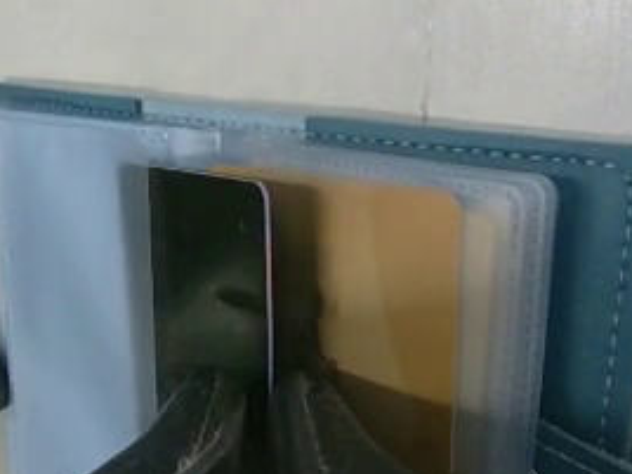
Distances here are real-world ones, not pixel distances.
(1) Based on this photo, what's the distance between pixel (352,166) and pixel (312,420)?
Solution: 4.9 centimeters or so.
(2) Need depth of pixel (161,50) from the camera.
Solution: Depth: 18.3 centimeters.
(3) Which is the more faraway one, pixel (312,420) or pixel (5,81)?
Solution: Pixel (5,81).
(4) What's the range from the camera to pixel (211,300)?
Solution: Close to 15.6 centimeters.
